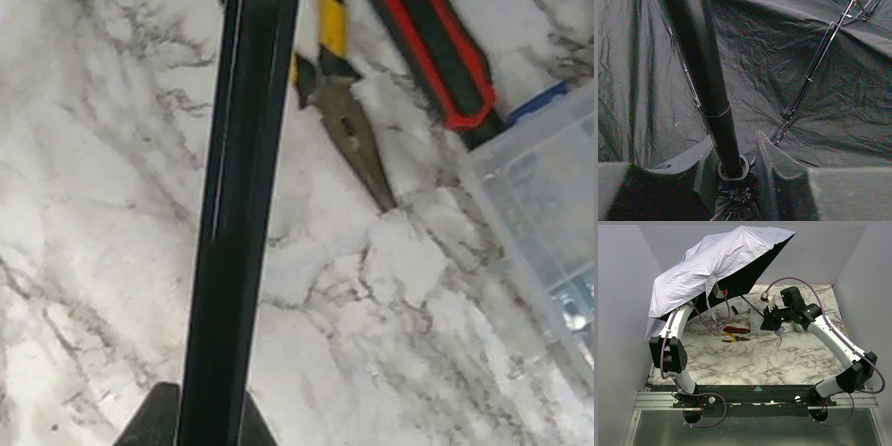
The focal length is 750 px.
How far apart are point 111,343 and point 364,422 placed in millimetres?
141

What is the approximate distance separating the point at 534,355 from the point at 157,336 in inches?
7.46

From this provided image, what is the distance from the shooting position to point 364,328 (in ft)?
1.226

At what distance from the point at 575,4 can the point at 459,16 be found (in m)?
0.054

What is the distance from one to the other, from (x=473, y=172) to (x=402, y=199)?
5.1 cm

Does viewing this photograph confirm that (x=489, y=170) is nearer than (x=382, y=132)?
Yes

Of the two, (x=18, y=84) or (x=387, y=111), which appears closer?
(x=387, y=111)

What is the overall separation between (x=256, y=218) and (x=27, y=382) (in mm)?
348

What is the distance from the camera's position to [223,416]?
97mm

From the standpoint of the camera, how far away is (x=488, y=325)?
36.5 centimetres

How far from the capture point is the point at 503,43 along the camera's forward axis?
382 millimetres

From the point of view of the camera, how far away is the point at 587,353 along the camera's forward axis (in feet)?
1.123

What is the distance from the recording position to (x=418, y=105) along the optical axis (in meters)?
0.384

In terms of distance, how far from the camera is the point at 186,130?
40.3 centimetres

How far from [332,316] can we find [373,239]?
1.74 inches

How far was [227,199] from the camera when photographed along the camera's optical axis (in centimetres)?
9.6

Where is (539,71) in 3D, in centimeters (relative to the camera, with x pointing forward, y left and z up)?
(37.8, -11.6, 7.1)

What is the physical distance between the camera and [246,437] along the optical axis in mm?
110

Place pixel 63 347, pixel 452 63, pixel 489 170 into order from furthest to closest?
pixel 63 347 → pixel 452 63 → pixel 489 170

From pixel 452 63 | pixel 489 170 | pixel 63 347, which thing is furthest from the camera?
pixel 63 347

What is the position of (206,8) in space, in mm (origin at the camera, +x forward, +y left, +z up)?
(410, 49, 113)

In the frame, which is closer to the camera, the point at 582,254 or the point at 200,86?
the point at 582,254

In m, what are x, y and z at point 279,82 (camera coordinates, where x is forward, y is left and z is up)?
(0.096, 0.002, 0.017)
